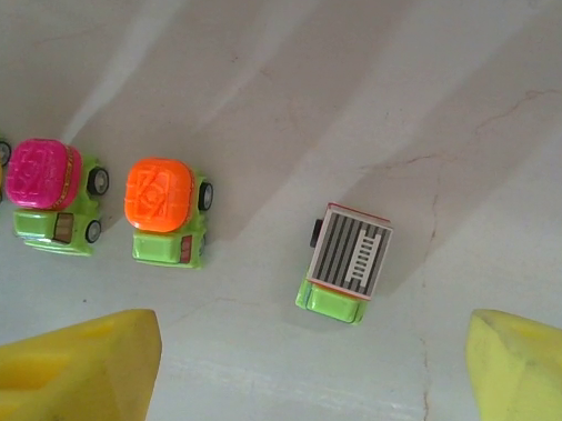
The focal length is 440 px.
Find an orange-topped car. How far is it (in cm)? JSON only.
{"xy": [167, 211], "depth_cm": 17.0}
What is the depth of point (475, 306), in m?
0.19
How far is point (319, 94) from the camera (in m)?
0.20
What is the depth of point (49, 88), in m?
0.21
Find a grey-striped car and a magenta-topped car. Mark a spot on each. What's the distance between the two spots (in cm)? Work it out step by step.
Grey-striped car: at (349, 263), depth ≈ 16.3 cm
Magenta-topped car: at (56, 197), depth ≈ 17.9 cm
Gap across the image ≈ 12.2 cm
Depth gap = 17.9 - 16.3 = 1.6 cm
Distance = √(gap across the image² + depth gap²) = √(12.2² + 1.6²) = 12.3 cm
